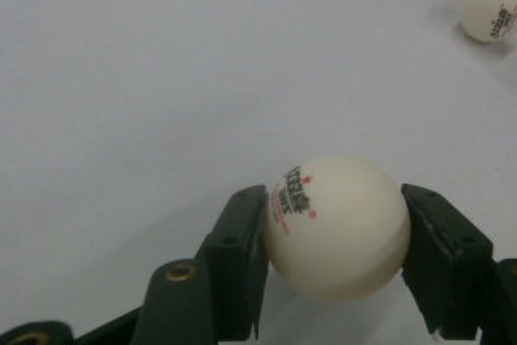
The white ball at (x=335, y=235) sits 75 mm from the camera.
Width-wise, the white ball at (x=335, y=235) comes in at 35 mm.
